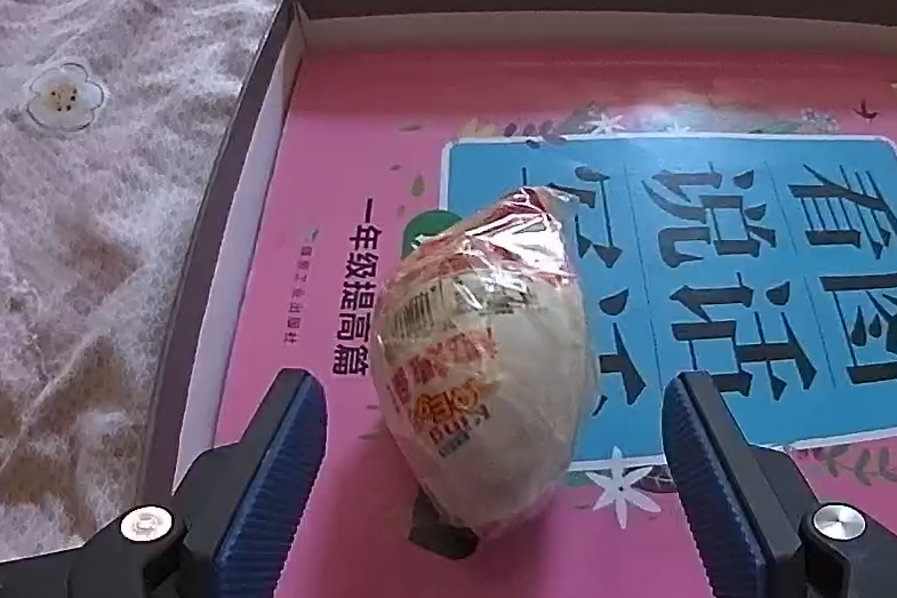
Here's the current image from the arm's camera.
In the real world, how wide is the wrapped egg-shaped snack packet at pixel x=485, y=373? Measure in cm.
5
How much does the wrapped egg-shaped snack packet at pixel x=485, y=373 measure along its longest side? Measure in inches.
3
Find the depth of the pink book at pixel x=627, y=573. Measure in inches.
6
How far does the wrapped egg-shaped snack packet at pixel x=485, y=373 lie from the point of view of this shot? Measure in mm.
131
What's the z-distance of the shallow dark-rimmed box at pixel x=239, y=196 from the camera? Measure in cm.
20
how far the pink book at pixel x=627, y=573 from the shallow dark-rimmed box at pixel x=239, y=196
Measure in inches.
6
